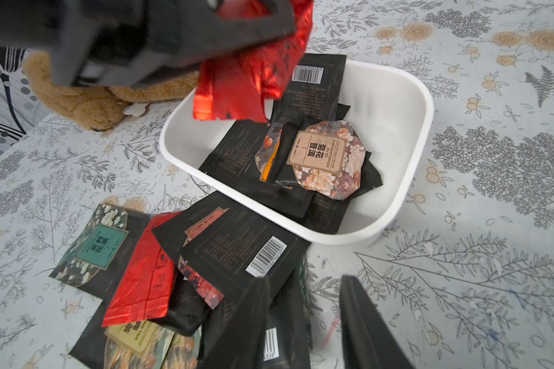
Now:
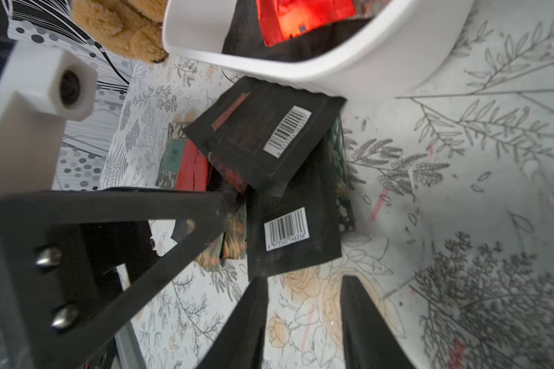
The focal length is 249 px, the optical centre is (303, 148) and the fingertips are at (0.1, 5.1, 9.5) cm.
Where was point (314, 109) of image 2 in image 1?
[289, 244]
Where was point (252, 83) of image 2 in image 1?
[229, 201]
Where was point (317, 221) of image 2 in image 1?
[285, 342]
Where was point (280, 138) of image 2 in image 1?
[262, 262]
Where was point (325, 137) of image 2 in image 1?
[295, 268]
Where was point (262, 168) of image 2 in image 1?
[244, 286]
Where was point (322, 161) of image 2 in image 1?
[292, 289]
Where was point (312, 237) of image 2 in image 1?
[280, 357]
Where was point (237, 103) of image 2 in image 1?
[214, 216]
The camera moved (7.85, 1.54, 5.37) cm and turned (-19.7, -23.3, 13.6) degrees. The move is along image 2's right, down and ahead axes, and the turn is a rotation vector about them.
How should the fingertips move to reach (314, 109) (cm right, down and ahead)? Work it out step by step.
In image 1: (289, 244)
Lens distortion: small
Without the rotation = (289, 244) rotated by (19.7, 23.3, -13.6) degrees = (405, 145)
Parallax in x = 405 − 314 = 91 px
Pixels from centre = 405 − 303 = 102 px
Depth = (focal length × move right − pixels from centre × move ahead) / parallax = (249 × 7.85 − 102 × 5.37) / 91 = (1954.65 − 547.74) / 91 = 1406.91 / 91 = 15.5 cm
Right of the camera ≈ 0.7 cm
Down from the camera ≈ -2.2 cm
Offset = (right, down, depth) − fingertips = (0.7, -2.2, 15.5) − (0.1, 5.1, 9.5) = (0.6, -7.3, 6.0) cm
Between the fingers? no
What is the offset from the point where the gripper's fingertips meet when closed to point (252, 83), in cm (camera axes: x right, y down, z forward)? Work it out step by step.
In image 1: (229, 201)
Lens distortion: small
Without the rotation = (229, 201) rotated by (19.7, 23.3, -13.6) degrees = (337, 117)
Parallax in x = 337 − 252 = 85 px
Pixels from centre = 337 − 303 = 34 px
Depth = (focal length × move right − pixels from centre × move ahead) / parallax = (249 × 7.85 − 34 × 5.37) / 85 = (1954.65 − 182.58) / 85 = 1772.07 / 85 = 20.8 cm
Right of the camera ≈ -4.3 cm
Down from the camera ≈ -5.0 cm
Offset = (right, down, depth) − fingertips = (-4.3, -5.0, 20.8) − (0.1, 5.1, 9.5) = (-4.4, -10.1, 11.3) cm
Between the fingers? no
